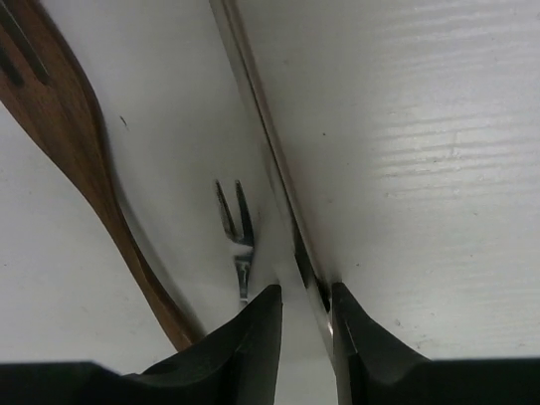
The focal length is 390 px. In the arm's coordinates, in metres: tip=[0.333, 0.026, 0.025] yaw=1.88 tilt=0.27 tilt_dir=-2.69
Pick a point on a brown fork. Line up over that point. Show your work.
Brown fork: pixel (47, 94)
Going straight down, the gripper lands at: (306, 288)
Error right in the picture ≈ -0.066 m
Error up in the picture ≈ 0.075 m
Picture right, in the arm's axes = (cos(yaw), sin(yaw)) = (cos(1.88), sin(1.88)) = (-0.304, 0.953)
Picture up, in the arm's axes = (-sin(yaw), cos(yaw)) = (-0.953, -0.304)
Move = error right * picture right + error up * picture up = -0.066 * (-0.304, 0.953) + 0.075 * (-0.953, -0.304) = (-0.051, -0.086) m
New position = tip + move = (0.333, 0.026) + (-0.051, -0.086) = (0.282, -0.060) m
Length of the move = sqrt((-0.051)^2 + (-0.086)^2) = 0.100 m
Already lined up (within 0.02 m)? 0.100 >= 0.02, so no
